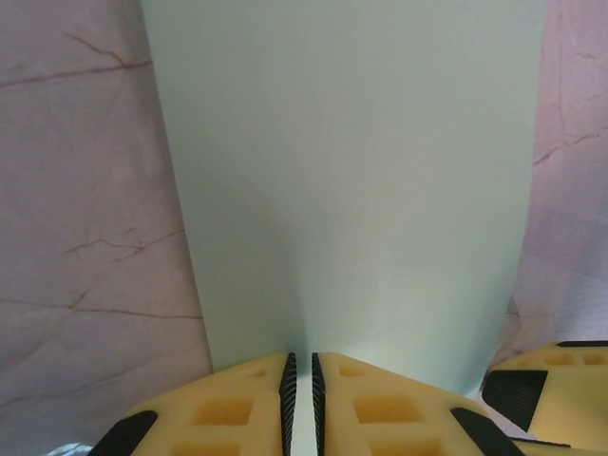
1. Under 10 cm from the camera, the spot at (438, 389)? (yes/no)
Yes
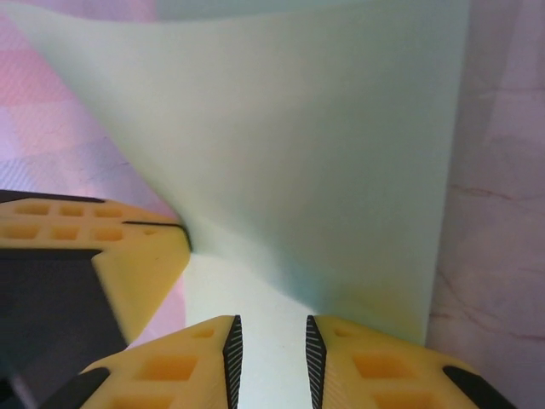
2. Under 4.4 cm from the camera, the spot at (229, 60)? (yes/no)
No
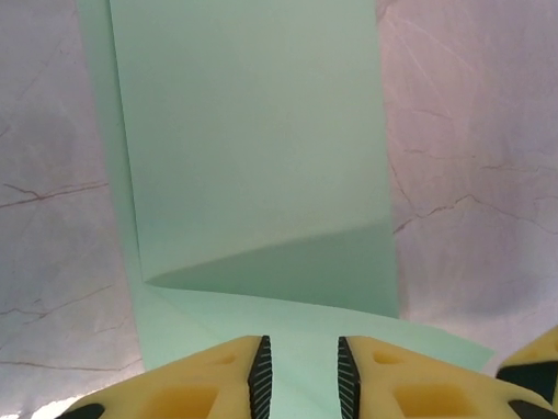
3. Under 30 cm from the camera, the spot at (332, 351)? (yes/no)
Yes
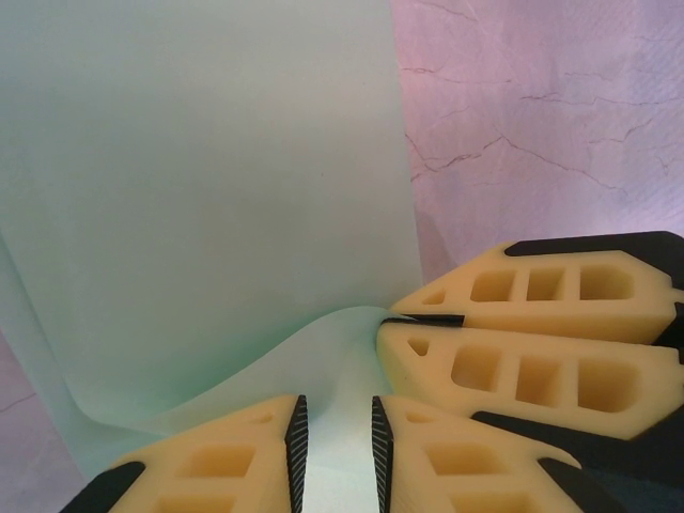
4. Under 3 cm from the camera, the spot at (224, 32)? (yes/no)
No
